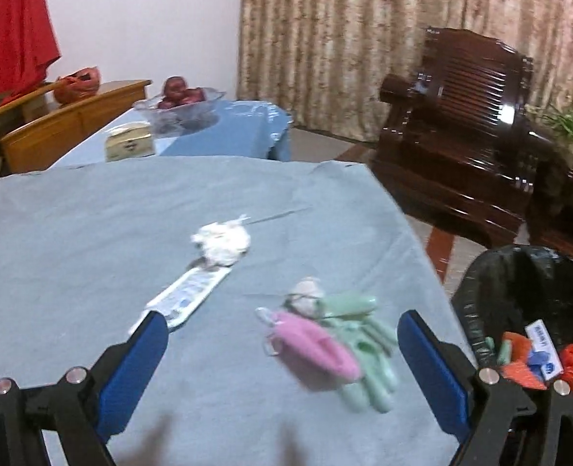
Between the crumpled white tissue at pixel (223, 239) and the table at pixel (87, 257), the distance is 20.9 cm.
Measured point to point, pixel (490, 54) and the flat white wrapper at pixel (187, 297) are 196.4 cm apart.
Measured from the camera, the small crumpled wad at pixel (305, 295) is 29.1 cm away.
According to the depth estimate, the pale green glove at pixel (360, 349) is 24.8 cm from the camera.
